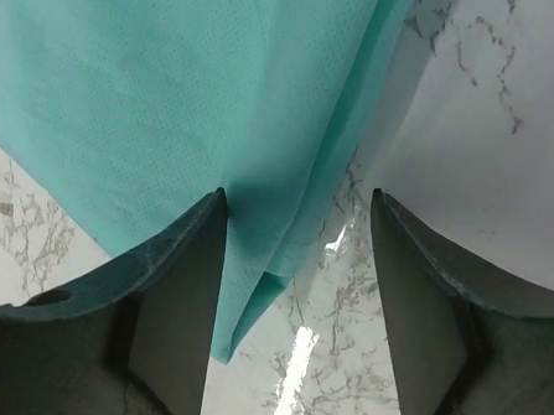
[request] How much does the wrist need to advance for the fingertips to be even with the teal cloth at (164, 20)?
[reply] The teal cloth at (164, 20) is 49 mm ahead.
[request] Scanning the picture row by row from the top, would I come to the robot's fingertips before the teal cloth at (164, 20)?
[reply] No.
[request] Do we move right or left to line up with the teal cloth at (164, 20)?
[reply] That's left.
